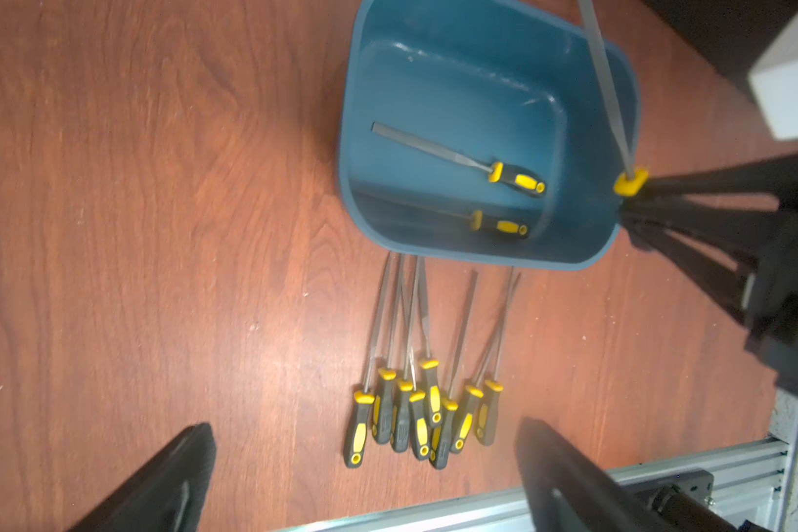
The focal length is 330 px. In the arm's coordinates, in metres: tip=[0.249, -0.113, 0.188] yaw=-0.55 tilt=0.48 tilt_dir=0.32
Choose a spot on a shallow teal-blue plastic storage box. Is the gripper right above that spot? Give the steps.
Shallow teal-blue plastic storage box: pixel (471, 70)
Going straight down, the gripper lands at: (297, 286)
Gap right in the image ≈ 0.153 m
Gap up in the image ≈ 0.171 m
Image right, in the arm's axes = (cos(yaw), sin(yaw)) = (cos(-0.55), sin(-0.55)) = (0.853, -0.523)
Image up, in the arm's axes = (-sin(yaw), cos(yaw)) = (0.523, 0.853)
Move = gap right · image right + gap up · image up = 0.153 · (0.853, -0.523) + 0.171 · (0.523, 0.853) = (0.220, 0.066) m
New position = tip + move = (0.249, -0.113) + (0.220, 0.066) = (0.469, -0.047) m
Distance to move = √(0.220² + 0.066²) = 0.230 m
Lined up (within 0.02 m)? 0.230 ≥ 0.02, so no
